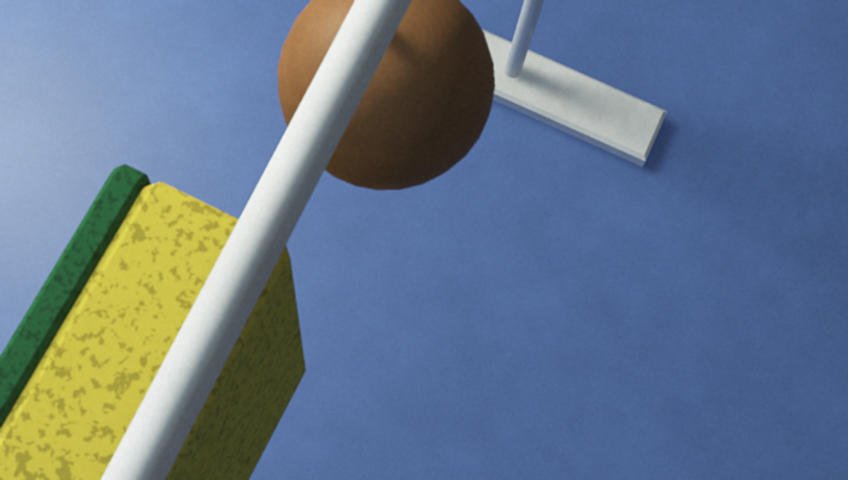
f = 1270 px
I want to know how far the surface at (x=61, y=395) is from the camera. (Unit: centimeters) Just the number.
21
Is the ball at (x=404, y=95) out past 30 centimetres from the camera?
no
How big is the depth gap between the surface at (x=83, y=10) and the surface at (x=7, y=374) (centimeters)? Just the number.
45
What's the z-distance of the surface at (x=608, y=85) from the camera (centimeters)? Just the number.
65
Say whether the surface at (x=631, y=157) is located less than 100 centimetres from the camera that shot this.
yes
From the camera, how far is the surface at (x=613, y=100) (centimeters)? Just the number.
64
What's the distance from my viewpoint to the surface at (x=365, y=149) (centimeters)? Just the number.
24
